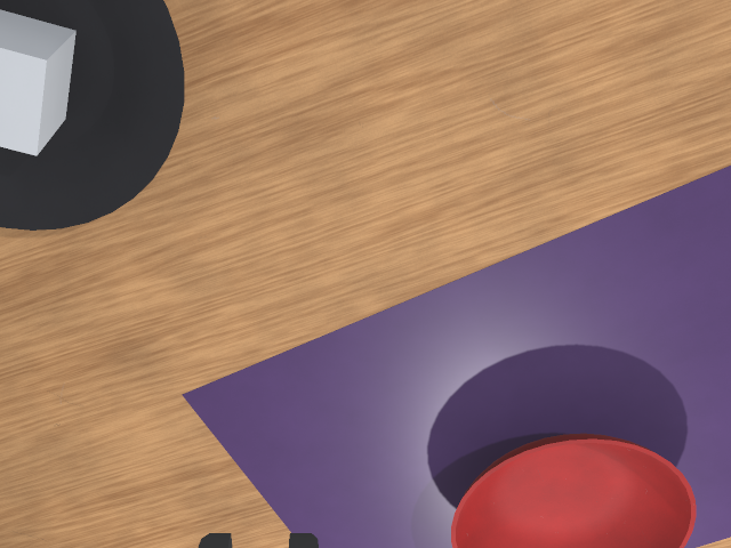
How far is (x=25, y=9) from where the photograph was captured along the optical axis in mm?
370

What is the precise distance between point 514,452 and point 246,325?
0.174 m

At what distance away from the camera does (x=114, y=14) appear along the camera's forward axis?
0.368 metres

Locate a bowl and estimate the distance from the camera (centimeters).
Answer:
(577,498), 54.4 centimeters

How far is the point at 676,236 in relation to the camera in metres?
0.447

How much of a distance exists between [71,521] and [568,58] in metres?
0.431

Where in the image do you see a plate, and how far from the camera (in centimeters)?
(82, 152), 40.4 centimeters

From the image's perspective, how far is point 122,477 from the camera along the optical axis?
532 millimetres

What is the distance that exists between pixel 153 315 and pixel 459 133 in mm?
199

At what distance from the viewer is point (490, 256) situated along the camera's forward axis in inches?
17.72

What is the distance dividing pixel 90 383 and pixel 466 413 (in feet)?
0.752

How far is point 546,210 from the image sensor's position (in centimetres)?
43.6

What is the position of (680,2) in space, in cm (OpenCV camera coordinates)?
(14.3, -12.4, 38.2)

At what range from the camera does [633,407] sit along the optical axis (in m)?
0.509

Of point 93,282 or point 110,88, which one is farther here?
point 93,282

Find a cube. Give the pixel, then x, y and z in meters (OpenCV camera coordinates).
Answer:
(1, 78), at (-0.153, -0.082, 0.341)

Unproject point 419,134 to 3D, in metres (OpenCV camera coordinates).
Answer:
(0.027, -0.070, 0.412)

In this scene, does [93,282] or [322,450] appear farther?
[322,450]

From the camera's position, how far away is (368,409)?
19.90 inches
